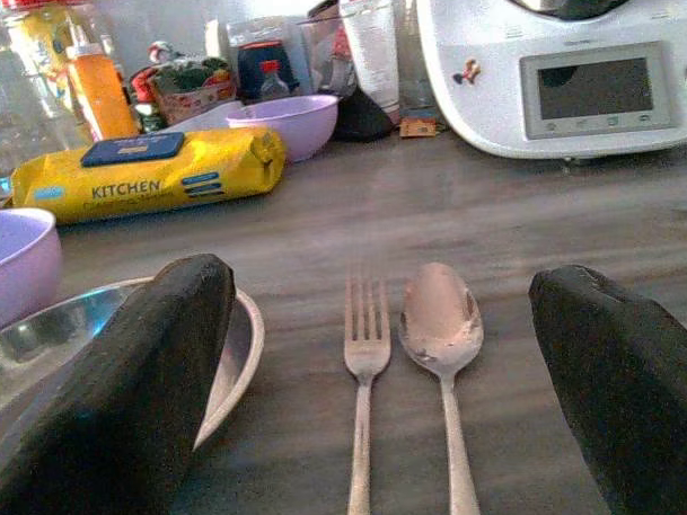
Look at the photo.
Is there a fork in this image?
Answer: yes
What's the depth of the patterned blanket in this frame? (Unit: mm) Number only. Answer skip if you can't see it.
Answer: skip
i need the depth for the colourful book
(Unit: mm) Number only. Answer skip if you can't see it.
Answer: skip
